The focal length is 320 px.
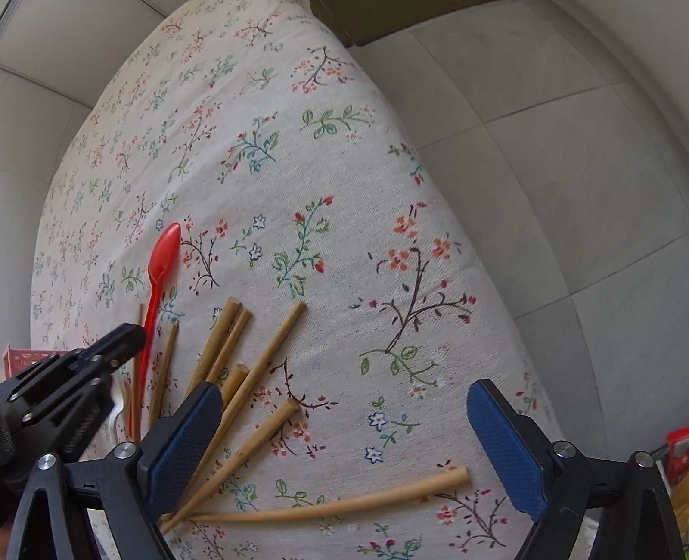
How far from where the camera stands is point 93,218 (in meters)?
0.288

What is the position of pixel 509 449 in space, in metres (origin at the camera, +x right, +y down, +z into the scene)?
(0.040, 0.039, 0.064)

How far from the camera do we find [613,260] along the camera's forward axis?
13.48 inches

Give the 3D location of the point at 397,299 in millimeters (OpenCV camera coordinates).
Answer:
(22, 4, 141)

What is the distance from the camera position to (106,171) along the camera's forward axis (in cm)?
29.1

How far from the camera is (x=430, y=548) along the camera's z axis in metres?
0.121

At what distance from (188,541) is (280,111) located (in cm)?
34.0

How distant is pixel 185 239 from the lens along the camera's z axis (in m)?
0.199

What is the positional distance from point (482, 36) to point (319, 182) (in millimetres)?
589

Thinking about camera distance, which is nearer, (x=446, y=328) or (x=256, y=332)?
(x=446, y=328)

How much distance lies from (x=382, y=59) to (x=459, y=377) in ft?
2.083

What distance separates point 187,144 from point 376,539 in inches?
11.99

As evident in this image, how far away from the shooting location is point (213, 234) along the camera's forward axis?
0.189 meters

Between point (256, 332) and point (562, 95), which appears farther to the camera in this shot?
point (562, 95)

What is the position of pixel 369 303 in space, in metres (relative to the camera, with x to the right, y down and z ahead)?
(0.011, 0.006, 0.146)

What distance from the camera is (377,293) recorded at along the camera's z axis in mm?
145

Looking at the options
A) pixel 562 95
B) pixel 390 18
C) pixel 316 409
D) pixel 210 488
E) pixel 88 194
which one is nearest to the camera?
pixel 316 409

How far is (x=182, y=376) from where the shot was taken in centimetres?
19.2

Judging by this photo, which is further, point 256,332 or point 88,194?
point 88,194

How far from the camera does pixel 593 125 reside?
0.356 m

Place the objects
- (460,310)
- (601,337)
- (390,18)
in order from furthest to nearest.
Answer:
(390,18) → (601,337) → (460,310)

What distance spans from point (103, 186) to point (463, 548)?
1.518 feet

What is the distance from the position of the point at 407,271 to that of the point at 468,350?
4.4 cm
